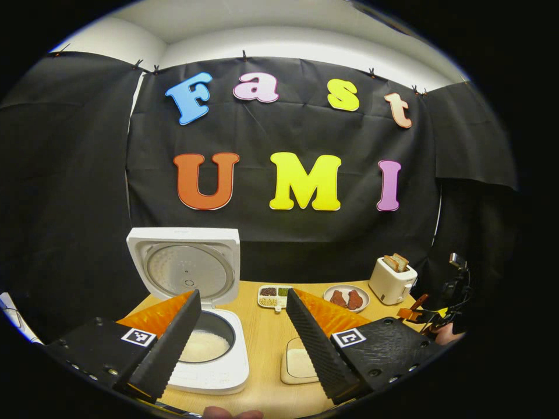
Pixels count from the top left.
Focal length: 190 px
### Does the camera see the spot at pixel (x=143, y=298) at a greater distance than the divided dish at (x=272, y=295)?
yes

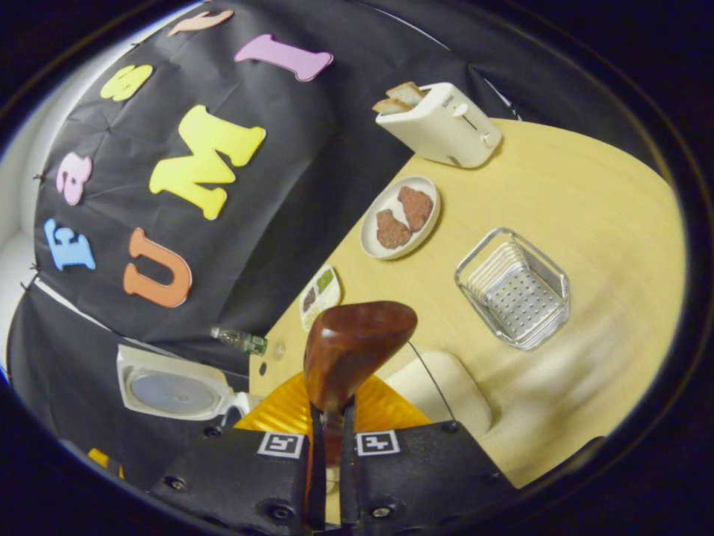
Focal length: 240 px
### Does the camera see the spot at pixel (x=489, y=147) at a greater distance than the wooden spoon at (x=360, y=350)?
yes

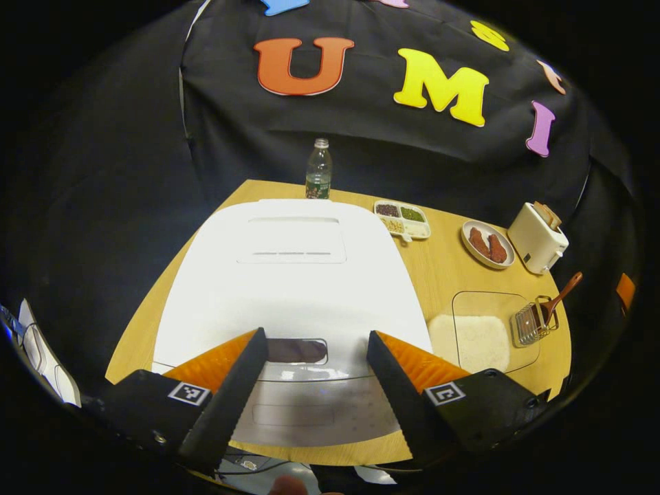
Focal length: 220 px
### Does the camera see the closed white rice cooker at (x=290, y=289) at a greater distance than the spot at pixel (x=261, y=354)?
yes

